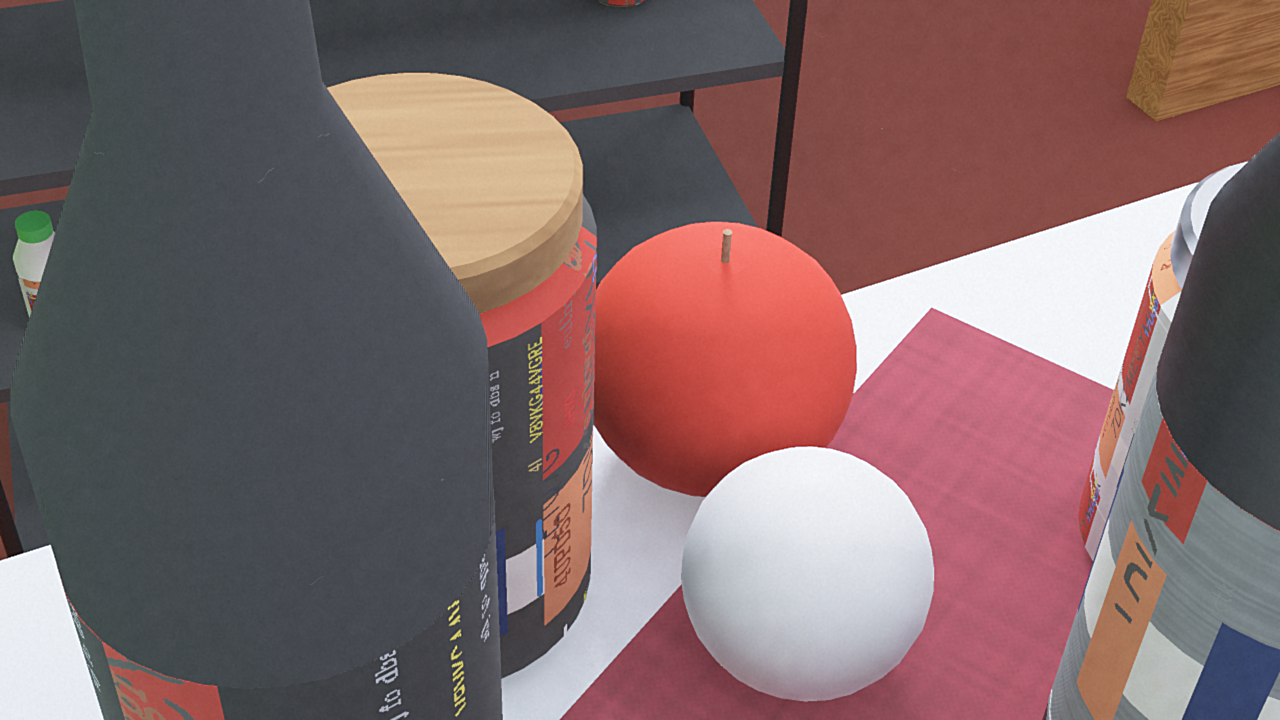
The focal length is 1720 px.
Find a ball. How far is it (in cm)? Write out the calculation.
Location: (807, 574)
Opposite edges: (718, 484), (897, 664)
Size in pixels = sqrt((897 - 718)**2 + (664 - 484)**2) = 254 px
Physical size ~ 6.4 cm
Distance from the camera = focal length * physical size / size in pixels = 1720 * 6.4 / 254 = 43.3 cm
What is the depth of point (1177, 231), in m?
0.43
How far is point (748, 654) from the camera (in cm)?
42.8
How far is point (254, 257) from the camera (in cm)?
23.9
